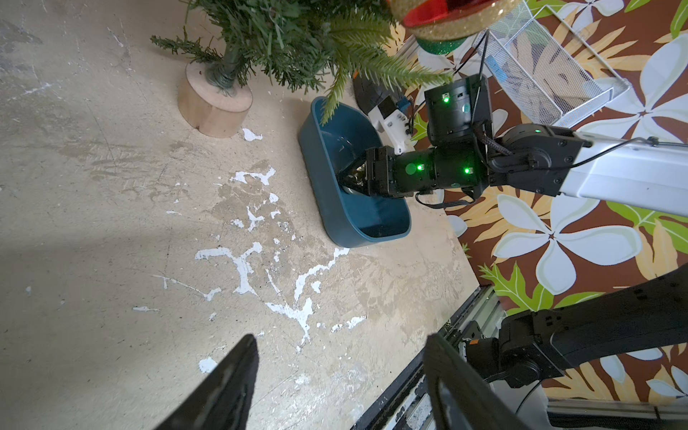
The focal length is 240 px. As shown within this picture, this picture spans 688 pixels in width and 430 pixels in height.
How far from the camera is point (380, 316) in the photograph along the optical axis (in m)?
0.377

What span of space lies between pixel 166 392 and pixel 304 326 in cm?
13.7

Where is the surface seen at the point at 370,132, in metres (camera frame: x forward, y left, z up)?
(0.481, -0.056, 0.150)

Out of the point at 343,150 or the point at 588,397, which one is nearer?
the point at 343,150

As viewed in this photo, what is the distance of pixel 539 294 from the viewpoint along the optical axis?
621 millimetres

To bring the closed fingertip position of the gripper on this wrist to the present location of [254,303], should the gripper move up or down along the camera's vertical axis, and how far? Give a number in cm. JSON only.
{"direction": "down", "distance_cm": 4.3}

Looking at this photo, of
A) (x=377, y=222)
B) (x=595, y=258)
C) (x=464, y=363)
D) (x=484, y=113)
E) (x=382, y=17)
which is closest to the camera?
(x=464, y=363)

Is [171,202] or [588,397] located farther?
[588,397]

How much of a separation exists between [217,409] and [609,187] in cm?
33.9

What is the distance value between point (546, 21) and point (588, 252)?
0.517m

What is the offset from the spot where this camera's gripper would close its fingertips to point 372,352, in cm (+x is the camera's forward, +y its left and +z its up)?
(24.5, -4.2, -13.5)

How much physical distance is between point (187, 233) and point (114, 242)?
0.056 m

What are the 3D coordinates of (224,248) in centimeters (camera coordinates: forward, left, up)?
(26.8, 13.2, -3.7)

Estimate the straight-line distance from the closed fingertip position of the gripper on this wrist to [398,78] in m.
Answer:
0.196

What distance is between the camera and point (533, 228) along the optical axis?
61.7 cm

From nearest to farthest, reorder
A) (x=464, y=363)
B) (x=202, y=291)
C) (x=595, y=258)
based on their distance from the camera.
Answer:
(x=464, y=363) → (x=202, y=291) → (x=595, y=258)

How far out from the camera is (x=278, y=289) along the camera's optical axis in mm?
289

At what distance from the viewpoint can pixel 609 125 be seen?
510 millimetres

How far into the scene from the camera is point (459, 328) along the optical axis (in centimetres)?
49.9

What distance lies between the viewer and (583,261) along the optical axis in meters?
0.558

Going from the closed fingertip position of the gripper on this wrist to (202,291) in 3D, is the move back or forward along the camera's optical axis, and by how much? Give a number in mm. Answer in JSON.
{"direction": "forward", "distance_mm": 142}

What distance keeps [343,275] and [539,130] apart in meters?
0.288

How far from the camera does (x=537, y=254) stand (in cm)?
61.6

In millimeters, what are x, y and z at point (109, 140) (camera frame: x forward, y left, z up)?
(239, 232, 68)

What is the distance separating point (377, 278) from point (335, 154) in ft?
0.760

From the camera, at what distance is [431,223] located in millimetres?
622

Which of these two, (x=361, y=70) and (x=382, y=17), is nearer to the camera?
(x=382, y=17)
